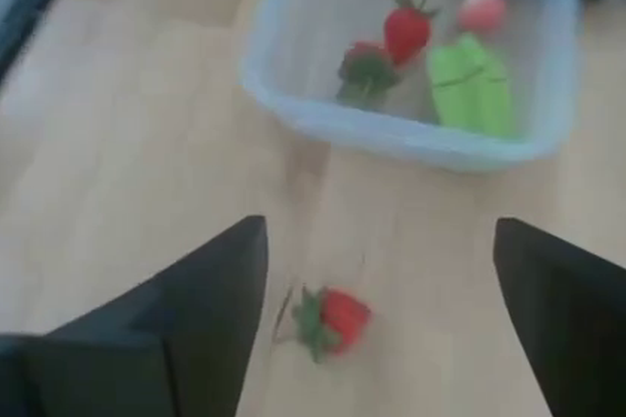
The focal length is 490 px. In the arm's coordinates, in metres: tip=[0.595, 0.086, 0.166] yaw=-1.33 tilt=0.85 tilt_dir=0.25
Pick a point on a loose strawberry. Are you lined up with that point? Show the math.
Loose strawberry: pixel (331, 317)
Spot straight below the gripper: (351, 353)
Offset right in the image ≈ -0.011 m
Offset up in the image ≈ 0.017 m
Image right, in the arm's axes = (cos(yaw), sin(yaw)) = (cos(-1.33), sin(-1.33)) = (0.238, -0.971)
Image up, in the arm's axes = (-sin(yaw), cos(yaw)) = (0.971, 0.238)
Move = offset right × image right + offset up × image up = -0.011 × (0.238, -0.971) + 0.017 × (0.971, 0.238) = (0.014, 0.015) m
Goal = tip + move = (0.595, 0.086) + (0.014, 0.015) = (0.609, 0.101) m
Length of the move = √(0.014² + 0.015²) = 0.021 m
Lined up (within 0.02 m)? 0.021 ≥ 0.02, so no
